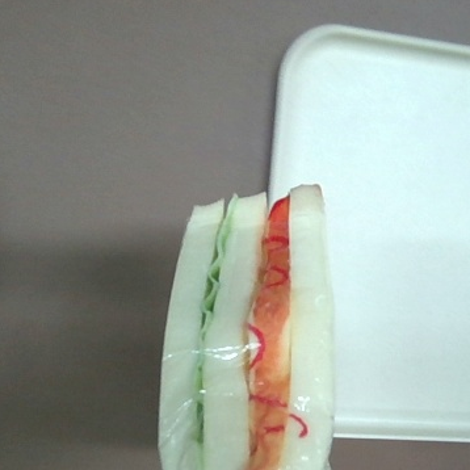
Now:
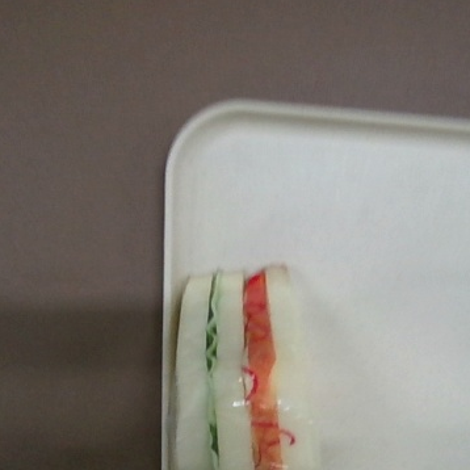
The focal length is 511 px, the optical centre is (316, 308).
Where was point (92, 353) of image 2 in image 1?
hidden
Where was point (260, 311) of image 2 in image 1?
moved
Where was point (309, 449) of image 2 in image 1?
moved
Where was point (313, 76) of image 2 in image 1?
[391, 8]
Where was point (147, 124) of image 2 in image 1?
[266, 37]
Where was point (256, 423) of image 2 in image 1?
moved
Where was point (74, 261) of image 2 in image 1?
[206, 140]
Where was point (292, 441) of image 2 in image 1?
moved
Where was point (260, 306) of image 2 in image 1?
moved
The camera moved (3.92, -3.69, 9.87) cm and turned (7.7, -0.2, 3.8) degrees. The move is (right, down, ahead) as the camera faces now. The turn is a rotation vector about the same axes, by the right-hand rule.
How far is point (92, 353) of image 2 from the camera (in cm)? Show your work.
Same point in image 1: hidden, so can't triangulate
Depth: about 24.3 cm
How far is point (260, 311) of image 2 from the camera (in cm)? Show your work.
Same point in image 1: it moved, so can't triangulate
Depth: about 22.6 cm
